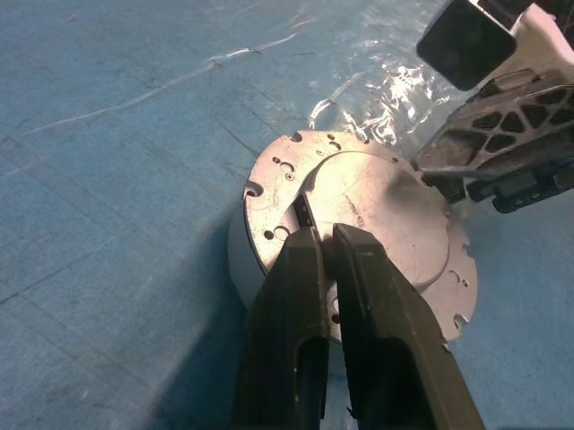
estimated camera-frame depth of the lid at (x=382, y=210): 123 mm
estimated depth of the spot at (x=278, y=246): 106 mm
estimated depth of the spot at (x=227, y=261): 137 mm
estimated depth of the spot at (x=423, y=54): 170 mm
